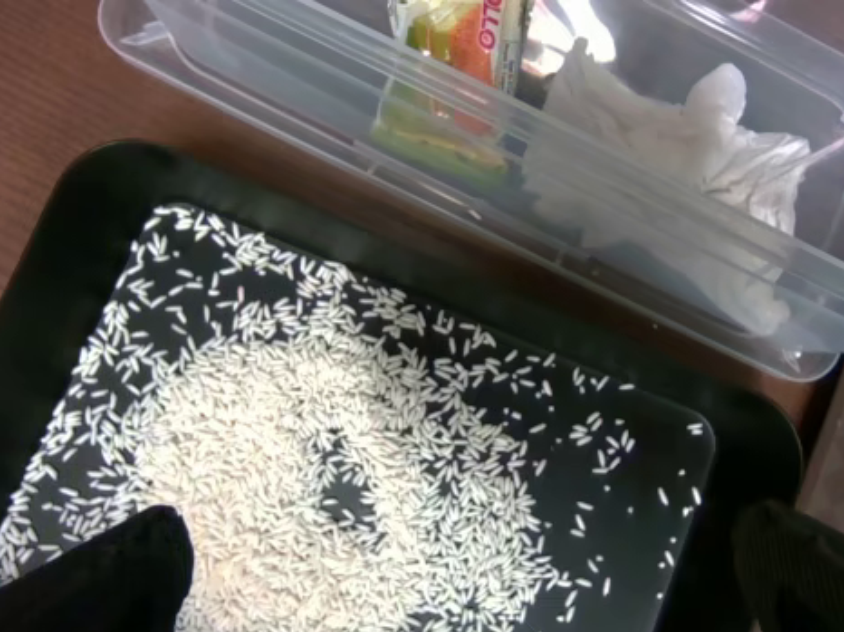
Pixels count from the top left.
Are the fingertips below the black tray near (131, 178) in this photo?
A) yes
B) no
A)

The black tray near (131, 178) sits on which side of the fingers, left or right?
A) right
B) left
B)

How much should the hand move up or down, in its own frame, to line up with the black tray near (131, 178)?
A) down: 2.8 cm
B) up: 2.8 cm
B)

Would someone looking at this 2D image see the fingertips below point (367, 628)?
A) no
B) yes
A)

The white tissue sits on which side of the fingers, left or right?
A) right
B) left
A)

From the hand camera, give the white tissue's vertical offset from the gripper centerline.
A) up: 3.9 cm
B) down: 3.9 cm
A)

